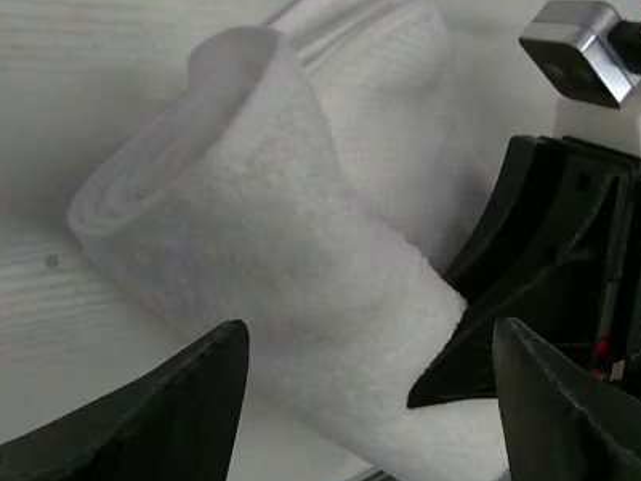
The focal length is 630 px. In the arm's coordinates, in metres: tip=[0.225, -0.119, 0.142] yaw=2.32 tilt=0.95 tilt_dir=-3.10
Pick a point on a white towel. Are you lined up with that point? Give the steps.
White towel: pixel (287, 202)
Going straight down, the gripper lands at: (248, 274)
Gap right in the image ≈ 0.006 m
Gap up in the image ≈ 0.022 m
Image right, in the arm's axes = (cos(yaw), sin(yaw)) = (cos(2.32), sin(2.32)) = (-0.681, 0.732)
Image up, in the arm's axes = (-sin(yaw), cos(yaw)) = (-0.732, -0.681)
Move = gap right · image right + gap up · image up = 0.006 · (-0.681, 0.732) + 0.022 · (-0.732, -0.681) = (-0.020, -0.011) m
Target = tip + move = (0.225, -0.119) + (-0.020, -0.011) = (0.205, -0.130) m
Length of the move = √((-0.020)² + (-0.011)²) = 0.023 m
Lined up (within 0.02 m)? 0.023 ≥ 0.02, so no
